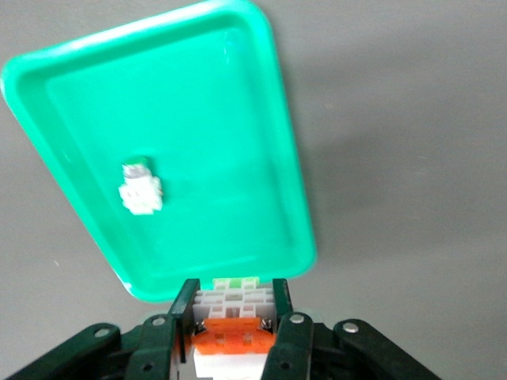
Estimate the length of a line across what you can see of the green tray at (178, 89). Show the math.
Real size ≈ 26.2 cm
Opposite edges: (55, 178), (291, 130)
Apparent size = √((291 - 55)² + (178 - 130)²) = 241 px
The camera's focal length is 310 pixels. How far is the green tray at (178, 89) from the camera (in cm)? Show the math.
Depth = focal length · real size / apparent size = 310 · 26.2 / 241 = 33.7 cm
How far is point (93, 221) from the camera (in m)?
0.367
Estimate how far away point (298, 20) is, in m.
0.291
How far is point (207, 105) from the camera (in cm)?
32.9
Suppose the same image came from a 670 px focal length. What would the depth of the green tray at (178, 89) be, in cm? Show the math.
Depth = focal length · real size / apparent size = 670 · 26.2 / 241 = 72.8 cm
